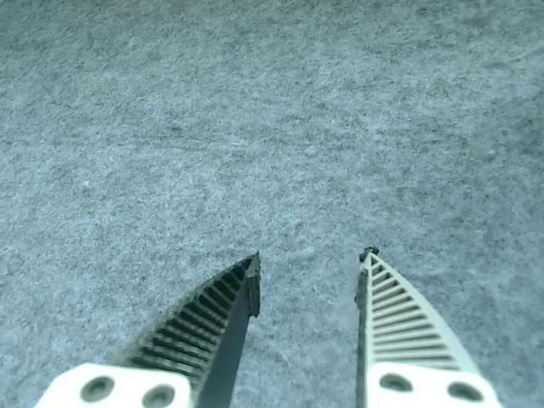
Determine whether the spot at 538,276 or the spot at 179,109 is closer to the camera. Answer in a sentence. Between the spot at 538,276 and the spot at 179,109, the one that comes first in depth is the spot at 538,276.
depth of the spot at 361,204
Report lengths in millimetres. Answer in a sentence. From the viewpoint of this photo, the spot at 361,204 is 176 mm away.
Need depth of the spot at 166,168 from the camera. Report lengths in millimetres. Answer in a sentence. Seen from the camera, the spot at 166,168 lies at a depth of 211 mm.
Check which of the spot at 240,84 and the spot at 438,256 is farther from the camera. Answer in a sentence. Looking at the spot at 240,84 and the spot at 438,256, the one further back is the spot at 240,84.
Measure the straight-line distance from the spot at 179,109 to the spot at 361,204. Report lengths in millimetres. Answer in a sentence. The actual distance between the spot at 179,109 and the spot at 361,204 is close to 122 mm.
Give the depth of the spot at 465,267 relative to the camera. Report lengths in millimetres. Answer in a sentence. Measured from the camera, the spot at 465,267 is 156 mm away.
